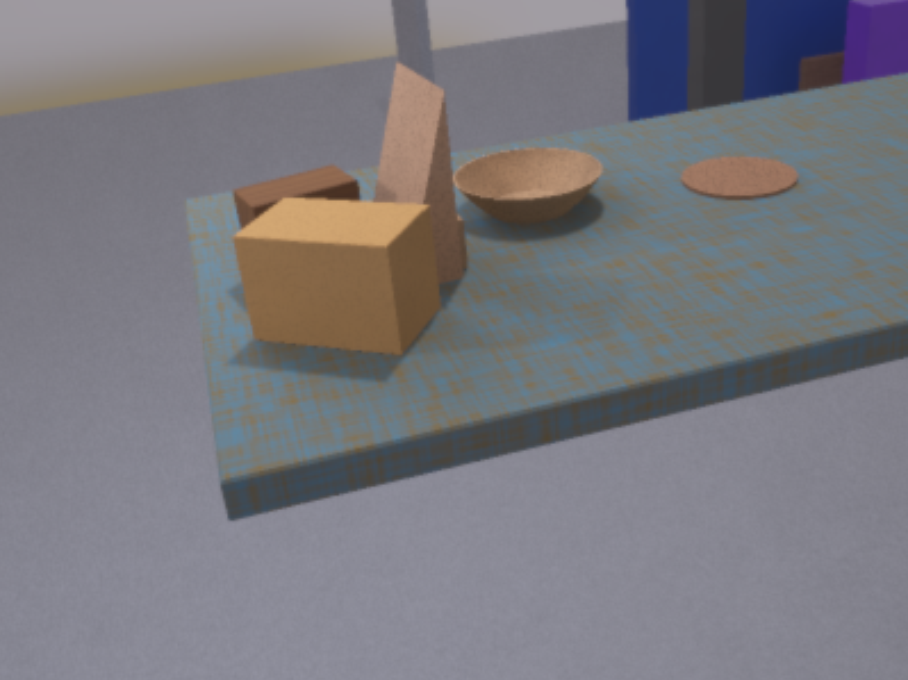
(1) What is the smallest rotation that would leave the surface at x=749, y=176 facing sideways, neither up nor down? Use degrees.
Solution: 90 deg
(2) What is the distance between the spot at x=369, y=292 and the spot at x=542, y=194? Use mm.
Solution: 309 mm
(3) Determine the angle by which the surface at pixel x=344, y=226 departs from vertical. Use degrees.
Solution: 90 deg
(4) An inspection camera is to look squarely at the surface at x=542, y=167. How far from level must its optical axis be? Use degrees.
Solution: 41 deg
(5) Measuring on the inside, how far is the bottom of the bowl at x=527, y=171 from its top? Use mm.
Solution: 32 mm
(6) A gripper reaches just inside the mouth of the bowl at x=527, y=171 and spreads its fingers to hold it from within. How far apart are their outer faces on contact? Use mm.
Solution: 129 mm
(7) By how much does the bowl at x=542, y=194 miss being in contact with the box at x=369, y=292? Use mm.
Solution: 136 mm
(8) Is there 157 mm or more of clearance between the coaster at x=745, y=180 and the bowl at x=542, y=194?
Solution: no
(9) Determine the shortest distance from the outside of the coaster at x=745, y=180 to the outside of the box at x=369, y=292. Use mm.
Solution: 293 mm
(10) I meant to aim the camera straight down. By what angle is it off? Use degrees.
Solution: 62 deg
